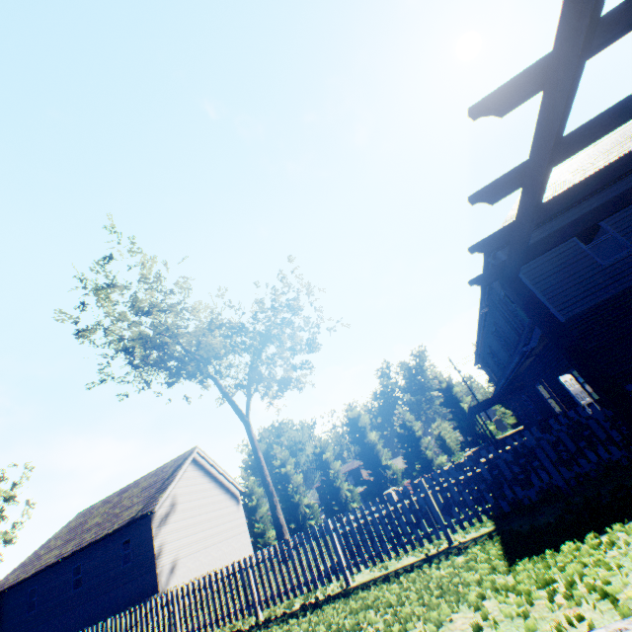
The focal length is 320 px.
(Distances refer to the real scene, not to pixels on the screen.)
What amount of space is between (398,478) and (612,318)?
28917 mm

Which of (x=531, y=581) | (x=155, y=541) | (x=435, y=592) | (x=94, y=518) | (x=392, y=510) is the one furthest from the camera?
(x=94, y=518)

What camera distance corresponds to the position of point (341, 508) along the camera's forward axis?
113ft

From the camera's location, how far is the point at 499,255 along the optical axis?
11.7m

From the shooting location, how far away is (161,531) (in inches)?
878

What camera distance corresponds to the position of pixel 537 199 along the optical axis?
7.75 ft

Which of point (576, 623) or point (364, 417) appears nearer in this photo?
point (576, 623)

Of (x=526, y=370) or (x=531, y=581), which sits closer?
(x=531, y=581)

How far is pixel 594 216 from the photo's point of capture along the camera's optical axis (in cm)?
357

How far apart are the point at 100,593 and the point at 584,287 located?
109 feet

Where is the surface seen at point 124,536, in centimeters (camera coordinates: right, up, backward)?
(-1367, -1579, -2261)

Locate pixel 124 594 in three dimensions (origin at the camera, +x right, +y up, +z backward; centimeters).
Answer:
(-1275, -1861, -2108)

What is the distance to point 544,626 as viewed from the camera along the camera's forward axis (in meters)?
3.06

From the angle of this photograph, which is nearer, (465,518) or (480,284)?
(480,284)

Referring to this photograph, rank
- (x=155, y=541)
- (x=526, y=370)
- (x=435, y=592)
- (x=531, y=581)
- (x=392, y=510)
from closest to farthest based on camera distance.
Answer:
(x=531, y=581), (x=435, y=592), (x=392, y=510), (x=526, y=370), (x=155, y=541)

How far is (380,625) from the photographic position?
4562 mm

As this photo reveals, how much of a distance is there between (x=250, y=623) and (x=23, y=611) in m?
29.9

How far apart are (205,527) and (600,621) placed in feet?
96.3

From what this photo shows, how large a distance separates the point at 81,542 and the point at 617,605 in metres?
33.4

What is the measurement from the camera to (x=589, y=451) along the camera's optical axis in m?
6.60

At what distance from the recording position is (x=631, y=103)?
227 cm

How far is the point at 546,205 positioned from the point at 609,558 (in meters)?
4.09

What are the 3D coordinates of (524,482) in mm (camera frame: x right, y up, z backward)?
(4528, -3608, -6852)
